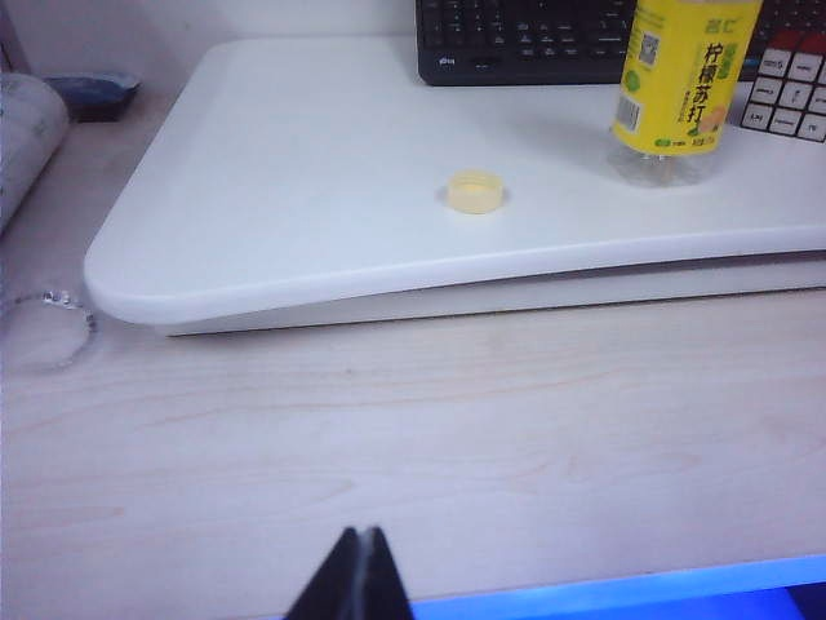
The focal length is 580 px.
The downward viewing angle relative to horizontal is 39 deg.
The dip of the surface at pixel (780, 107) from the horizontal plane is 86 deg.
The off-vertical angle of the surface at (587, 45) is 73 deg.
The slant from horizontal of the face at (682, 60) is 89 deg.
